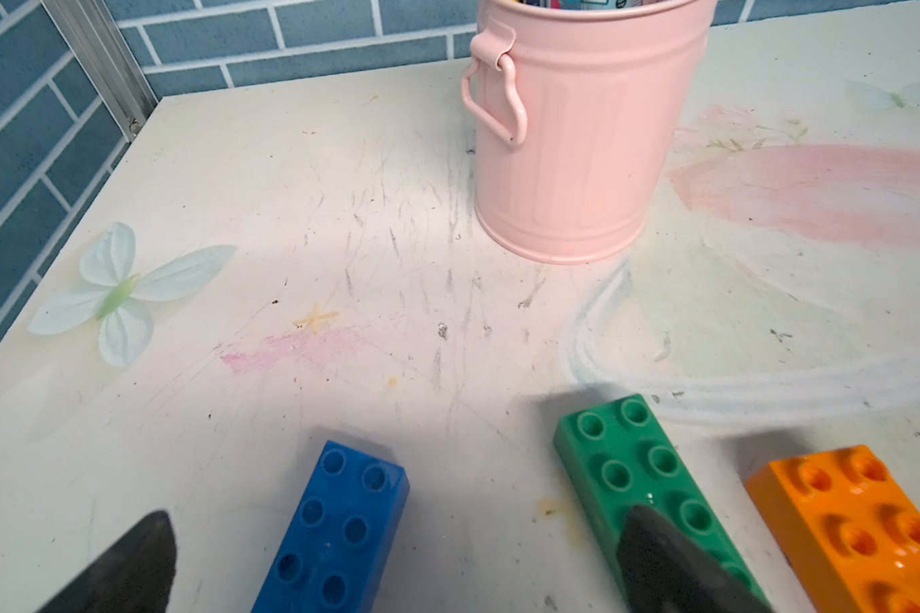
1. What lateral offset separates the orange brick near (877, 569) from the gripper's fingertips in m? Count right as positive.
+0.135
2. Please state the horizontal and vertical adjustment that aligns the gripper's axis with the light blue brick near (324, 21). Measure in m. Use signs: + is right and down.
[-0.066, -0.079]
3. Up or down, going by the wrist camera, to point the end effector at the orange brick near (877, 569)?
down
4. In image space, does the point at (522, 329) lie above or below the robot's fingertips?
above
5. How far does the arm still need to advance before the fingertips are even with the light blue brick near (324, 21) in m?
0.396
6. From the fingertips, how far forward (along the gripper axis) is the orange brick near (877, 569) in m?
0.014
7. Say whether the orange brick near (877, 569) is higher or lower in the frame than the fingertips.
lower
